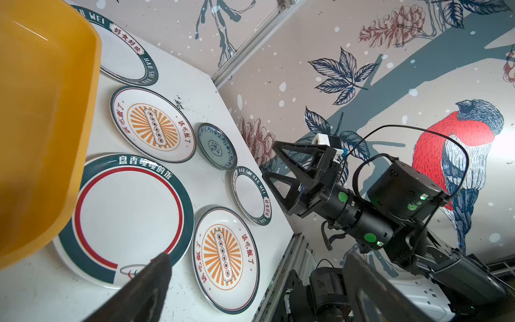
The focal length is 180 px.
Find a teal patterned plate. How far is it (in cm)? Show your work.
Pixel: (219, 150)
Opposite edges: (201, 123), (232, 169)
Size in the image = sqrt((232 - 201)^2 + (169 - 123)^2) = 55 px
Actual size: about 15.2 cm
Distance from the camera = focal length * actual size / size in the image = 180 * 15.2 / 55 = 49.7 cm
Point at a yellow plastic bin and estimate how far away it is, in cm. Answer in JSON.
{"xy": [51, 43], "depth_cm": 28.5}
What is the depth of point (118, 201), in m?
0.26
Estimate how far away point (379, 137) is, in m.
0.59
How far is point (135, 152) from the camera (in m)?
0.32
